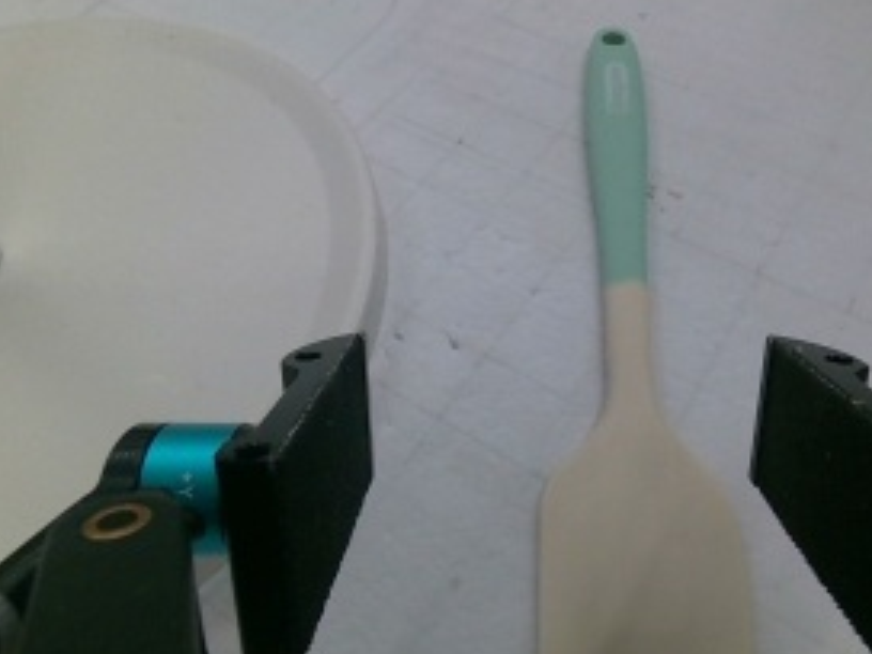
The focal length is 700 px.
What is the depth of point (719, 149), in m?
0.206
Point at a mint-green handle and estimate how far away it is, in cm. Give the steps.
Pixel: (617, 117)
Edge pixels: (587, 158), (645, 154)
Span in the image = sqrt((645 - 587)^2 + (158 - 154)^2) = 58 px
Physical span: about 1.6 cm
Distance from the camera = focal length * physical span / span in the image = 700 * 1.6 / 58 = 19.3 cm
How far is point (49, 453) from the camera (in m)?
0.147
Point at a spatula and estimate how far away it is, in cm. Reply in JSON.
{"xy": [645, 581], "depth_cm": 13.9}
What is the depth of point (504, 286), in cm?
18.1
